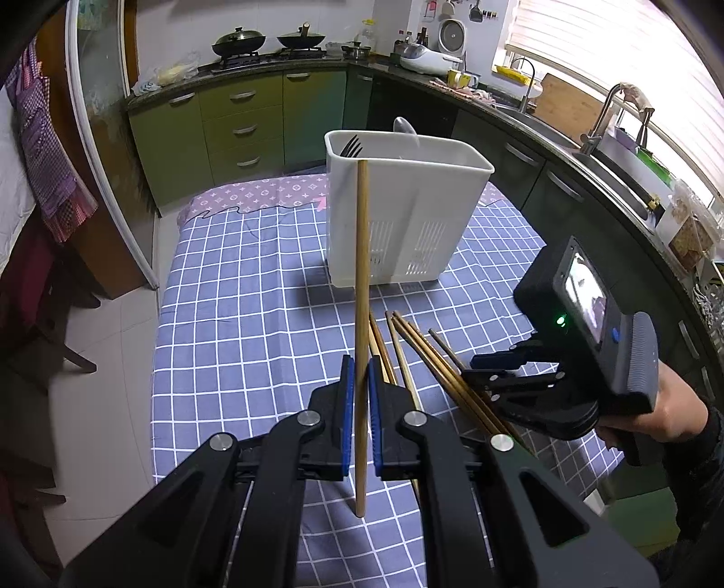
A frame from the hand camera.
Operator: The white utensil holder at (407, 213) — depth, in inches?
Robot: around 9.2 in
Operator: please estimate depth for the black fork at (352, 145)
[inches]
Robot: around 7.4 in
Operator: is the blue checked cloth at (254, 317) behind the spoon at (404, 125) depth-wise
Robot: yep
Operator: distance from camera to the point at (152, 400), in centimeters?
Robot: around 20.6 cm
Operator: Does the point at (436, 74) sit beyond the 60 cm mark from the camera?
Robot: yep
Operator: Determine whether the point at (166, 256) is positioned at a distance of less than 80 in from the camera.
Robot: yep
